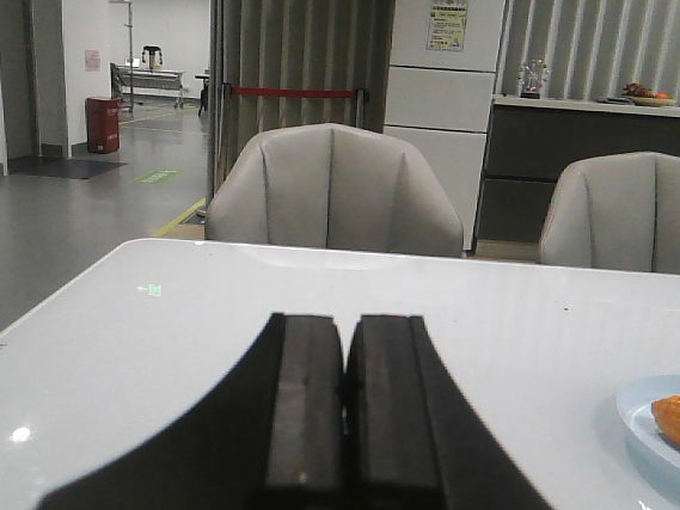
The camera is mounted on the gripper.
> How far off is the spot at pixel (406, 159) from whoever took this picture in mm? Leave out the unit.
1160
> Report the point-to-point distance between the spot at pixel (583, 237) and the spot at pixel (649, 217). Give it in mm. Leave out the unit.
142
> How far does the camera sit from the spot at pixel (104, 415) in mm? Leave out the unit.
484
